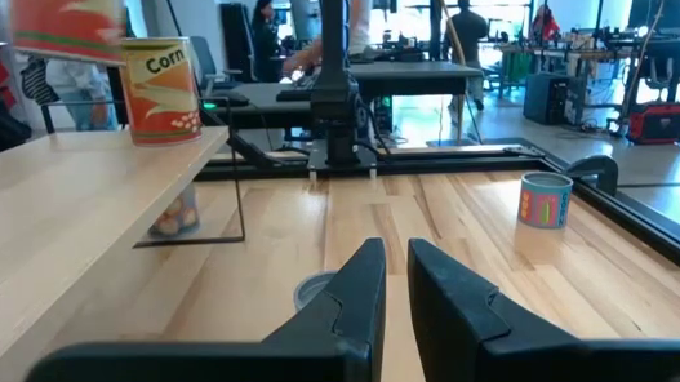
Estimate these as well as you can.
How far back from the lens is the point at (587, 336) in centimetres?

about 34.4 centimeters

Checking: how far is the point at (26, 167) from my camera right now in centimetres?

about 35.5 centimeters

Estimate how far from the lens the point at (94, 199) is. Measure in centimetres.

about 28.2 centimeters

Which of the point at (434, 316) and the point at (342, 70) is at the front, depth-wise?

the point at (434, 316)

